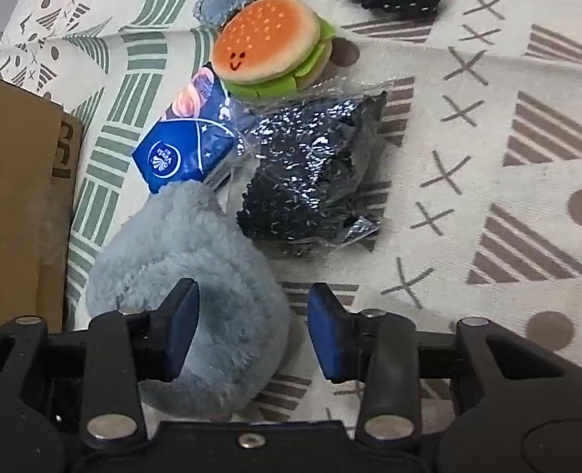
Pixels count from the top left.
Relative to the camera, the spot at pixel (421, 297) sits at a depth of 17.7 cm.
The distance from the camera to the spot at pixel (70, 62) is 37.4 cm.
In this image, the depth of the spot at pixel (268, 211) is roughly 20.2 cm.
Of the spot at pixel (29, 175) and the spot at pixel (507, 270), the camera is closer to the spot at pixel (507, 270).
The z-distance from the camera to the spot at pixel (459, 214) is 17.4 cm.
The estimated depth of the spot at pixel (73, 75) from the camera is 37.3 cm.
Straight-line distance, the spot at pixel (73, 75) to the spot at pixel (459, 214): 35.4 cm.
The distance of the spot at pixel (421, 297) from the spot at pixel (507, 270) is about 3.5 cm.
